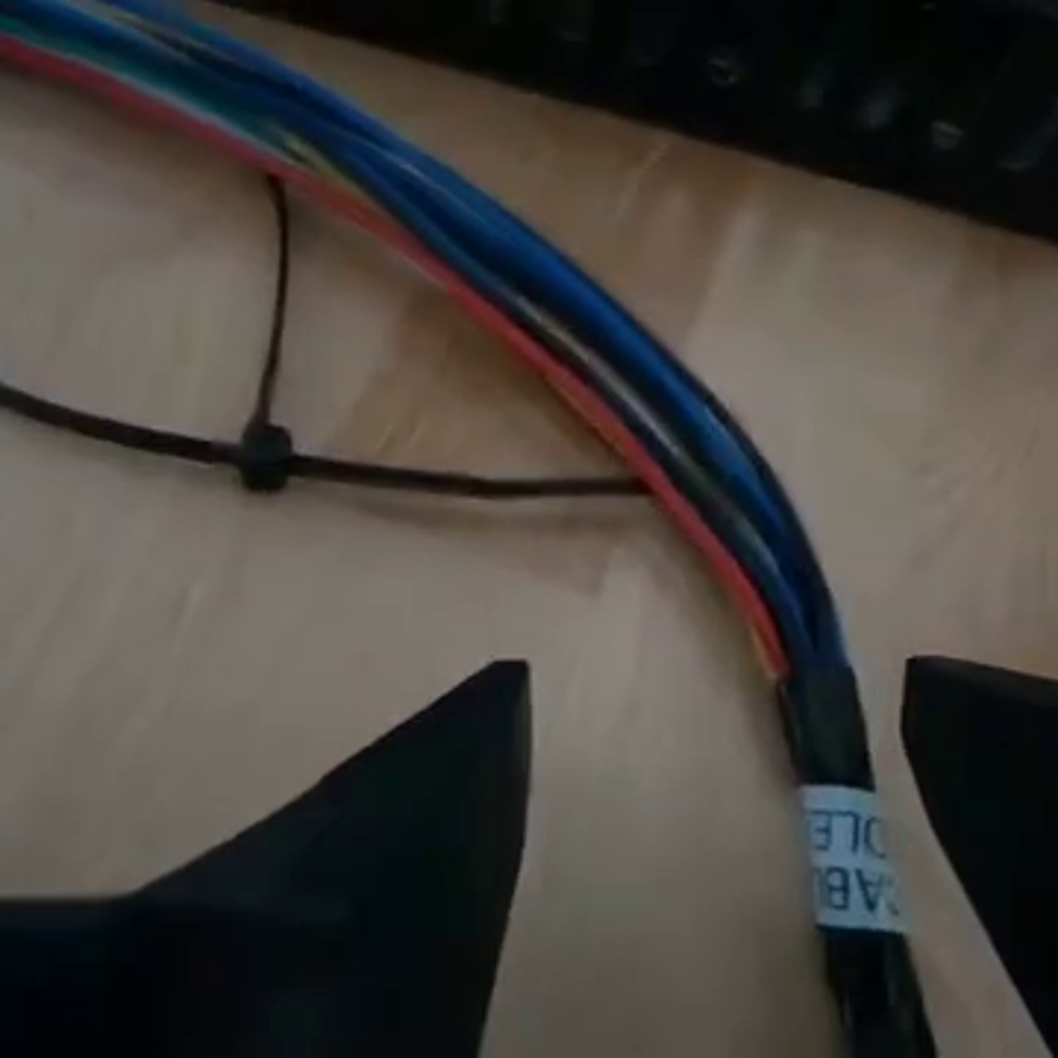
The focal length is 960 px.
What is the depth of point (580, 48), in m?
0.173
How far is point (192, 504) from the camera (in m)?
0.124
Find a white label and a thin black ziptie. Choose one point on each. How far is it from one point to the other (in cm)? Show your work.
White label: pixel (839, 824), depth ≈ 11.8 cm
Thin black ziptie: pixel (263, 456), depth ≈ 12.7 cm
Difference in the image plane ≈ 8.8 cm
Depth difference = 12.7 − 11.8 = 0.9 cm
Total distance = √(difference in the image plane² + depth difference²) = √(8.8² + 0.9²) = 8.8 cm
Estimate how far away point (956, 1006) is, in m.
0.115
